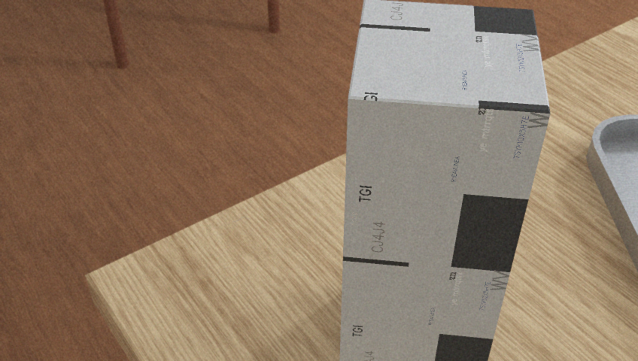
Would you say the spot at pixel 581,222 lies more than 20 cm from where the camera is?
yes
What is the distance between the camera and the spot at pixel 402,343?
36.6 cm
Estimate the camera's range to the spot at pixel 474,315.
34.6 cm
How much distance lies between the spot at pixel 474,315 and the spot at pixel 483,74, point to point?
11.8 cm
